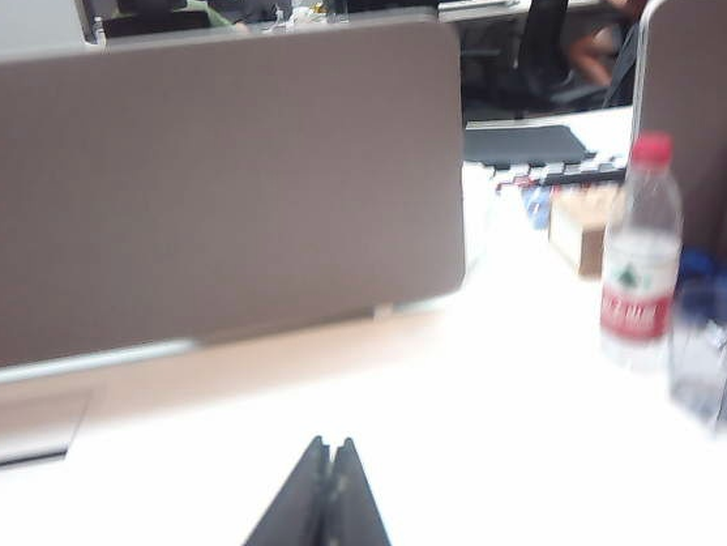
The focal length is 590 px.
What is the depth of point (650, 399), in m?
0.562
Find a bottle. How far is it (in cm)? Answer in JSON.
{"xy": [641, 246], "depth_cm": 56.6}
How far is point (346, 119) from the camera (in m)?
0.605
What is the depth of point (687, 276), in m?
0.667
